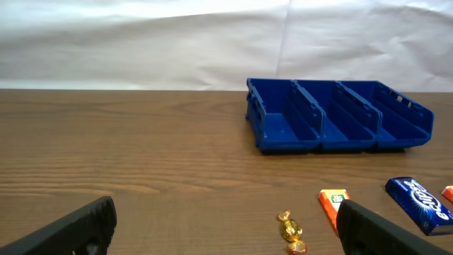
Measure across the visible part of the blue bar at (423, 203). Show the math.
Real span: about 3.9 cm
Endpoints: (410, 217), (432, 195)
Span in pixels = sqrt((432 - 410)^2 + (217 - 195)^2) = 31 px
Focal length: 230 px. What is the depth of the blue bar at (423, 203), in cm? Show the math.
Depth = focal length * real span / span in pixels = 230 * 3.9 / 31 = 28.9 cm
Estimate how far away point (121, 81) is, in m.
0.602
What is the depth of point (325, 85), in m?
0.510
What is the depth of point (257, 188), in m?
0.336
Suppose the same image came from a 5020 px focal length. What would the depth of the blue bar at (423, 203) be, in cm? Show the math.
Depth = focal length * real span / span in pixels = 5020 * 3.9 / 31 = 631.5 cm
